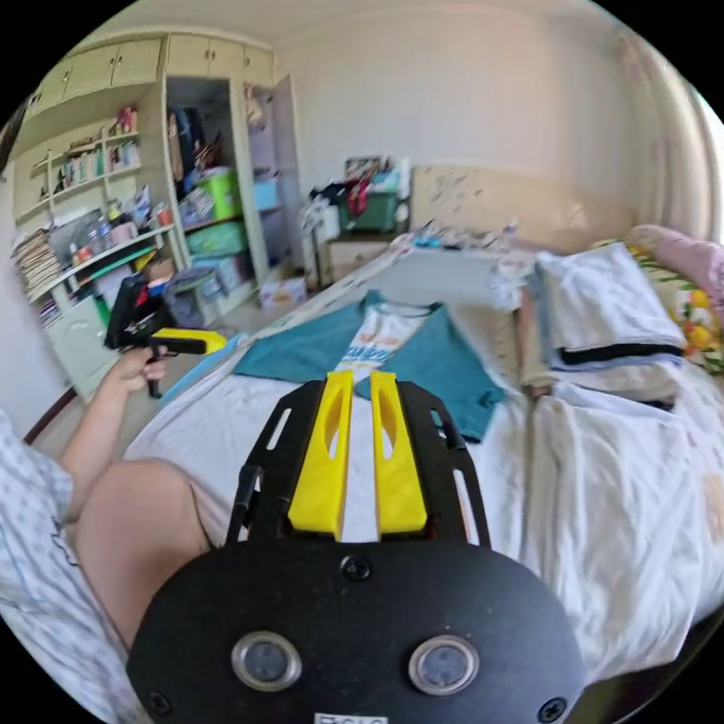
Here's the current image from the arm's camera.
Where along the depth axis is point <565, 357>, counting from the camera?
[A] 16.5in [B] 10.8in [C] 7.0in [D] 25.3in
[A] 16.5in
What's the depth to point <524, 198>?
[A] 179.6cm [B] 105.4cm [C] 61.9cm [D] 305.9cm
[A] 179.6cm
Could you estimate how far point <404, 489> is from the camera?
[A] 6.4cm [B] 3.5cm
[A] 6.4cm
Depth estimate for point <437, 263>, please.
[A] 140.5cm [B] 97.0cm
[A] 140.5cm
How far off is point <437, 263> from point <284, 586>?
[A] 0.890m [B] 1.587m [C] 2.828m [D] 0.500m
[B] 1.587m
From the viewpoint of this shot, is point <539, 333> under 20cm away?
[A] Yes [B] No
[B] No
